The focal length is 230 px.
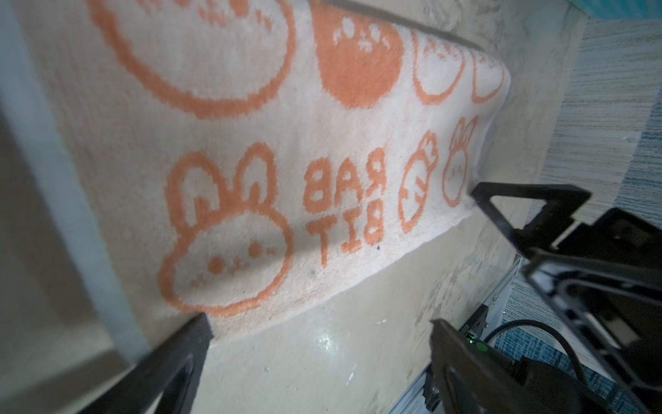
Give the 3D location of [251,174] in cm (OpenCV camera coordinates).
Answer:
(-2.5, -0.9, 8.5)

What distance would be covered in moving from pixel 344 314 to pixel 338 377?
0.188 ft

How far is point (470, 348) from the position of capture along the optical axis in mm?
73

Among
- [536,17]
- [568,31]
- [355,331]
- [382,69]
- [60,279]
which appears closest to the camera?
[60,279]

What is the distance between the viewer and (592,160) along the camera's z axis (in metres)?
0.436

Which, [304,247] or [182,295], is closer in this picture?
[182,295]

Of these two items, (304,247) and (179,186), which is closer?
(179,186)

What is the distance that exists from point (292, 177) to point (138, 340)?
7.8 centimetres

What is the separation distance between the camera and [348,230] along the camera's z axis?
0.123 metres

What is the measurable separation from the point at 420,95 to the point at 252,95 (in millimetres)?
92

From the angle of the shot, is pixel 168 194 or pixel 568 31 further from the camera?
pixel 568 31

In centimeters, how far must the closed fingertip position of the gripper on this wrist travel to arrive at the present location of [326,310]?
6.1

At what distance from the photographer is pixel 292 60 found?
0.264ft

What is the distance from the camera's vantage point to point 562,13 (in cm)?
29.0

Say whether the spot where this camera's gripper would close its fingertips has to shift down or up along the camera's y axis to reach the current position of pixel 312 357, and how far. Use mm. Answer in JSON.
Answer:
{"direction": "down", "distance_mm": 48}

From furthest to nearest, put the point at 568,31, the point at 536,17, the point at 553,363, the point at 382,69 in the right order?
1. the point at 553,363
2. the point at 568,31
3. the point at 536,17
4. the point at 382,69

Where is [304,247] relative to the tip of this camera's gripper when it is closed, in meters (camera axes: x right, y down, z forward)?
(-0.006, -0.030, 0.015)

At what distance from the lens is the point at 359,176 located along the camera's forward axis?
4.58 inches

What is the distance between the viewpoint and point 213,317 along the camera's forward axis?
0.094 metres

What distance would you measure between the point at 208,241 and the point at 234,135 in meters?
0.037

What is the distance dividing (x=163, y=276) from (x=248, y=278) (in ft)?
0.100

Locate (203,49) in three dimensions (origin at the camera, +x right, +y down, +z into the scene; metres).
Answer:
(-0.033, -0.040, 0.067)

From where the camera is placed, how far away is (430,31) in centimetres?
14.5

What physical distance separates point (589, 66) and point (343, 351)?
2.068 ft

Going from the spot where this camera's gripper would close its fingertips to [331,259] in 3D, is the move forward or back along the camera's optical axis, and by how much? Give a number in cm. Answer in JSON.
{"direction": "forward", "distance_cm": 2.8}

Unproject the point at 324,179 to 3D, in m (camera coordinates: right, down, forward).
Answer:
(0.003, -0.009, 0.105)

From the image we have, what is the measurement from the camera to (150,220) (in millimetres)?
73
